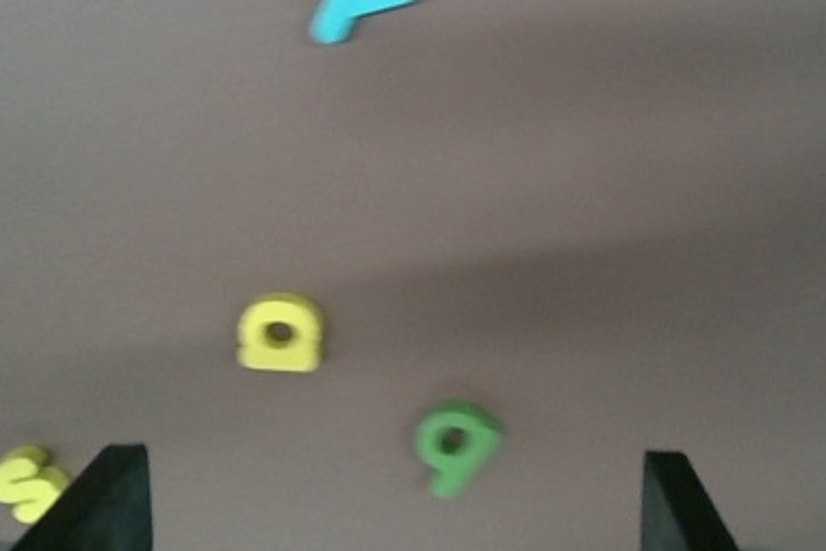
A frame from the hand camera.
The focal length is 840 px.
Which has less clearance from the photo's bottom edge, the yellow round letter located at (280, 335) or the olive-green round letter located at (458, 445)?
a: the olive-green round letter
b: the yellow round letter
a
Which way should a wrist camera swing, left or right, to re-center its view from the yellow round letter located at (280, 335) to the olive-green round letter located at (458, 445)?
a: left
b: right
b
